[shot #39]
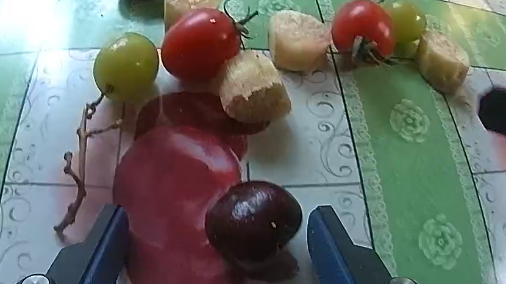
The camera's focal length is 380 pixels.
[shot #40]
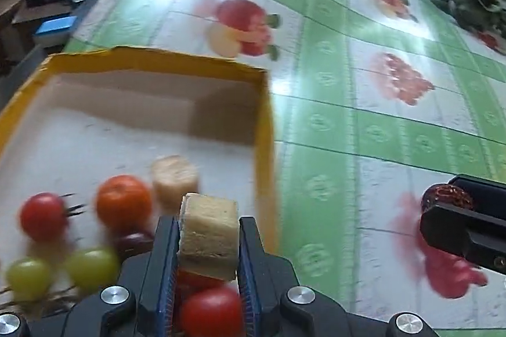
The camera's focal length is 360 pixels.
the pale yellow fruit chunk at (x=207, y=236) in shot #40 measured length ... 26 millimetres
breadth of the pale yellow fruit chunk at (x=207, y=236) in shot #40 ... 18 millimetres
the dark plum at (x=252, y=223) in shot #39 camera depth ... 108 millimetres
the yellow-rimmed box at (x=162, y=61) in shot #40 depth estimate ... 273 millimetres
